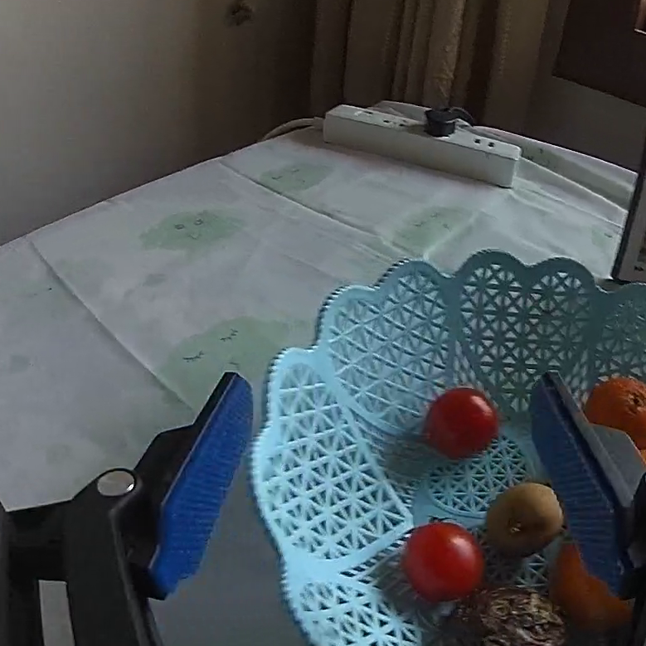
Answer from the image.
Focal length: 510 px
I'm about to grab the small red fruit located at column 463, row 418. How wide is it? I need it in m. 0.027 m
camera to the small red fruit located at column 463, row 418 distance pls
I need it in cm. 18.2 cm
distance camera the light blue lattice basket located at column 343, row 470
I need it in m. 0.164 m
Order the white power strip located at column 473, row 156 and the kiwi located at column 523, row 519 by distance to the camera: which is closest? the kiwi
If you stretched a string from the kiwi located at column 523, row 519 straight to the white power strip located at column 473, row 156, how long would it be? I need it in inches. 13.7 in
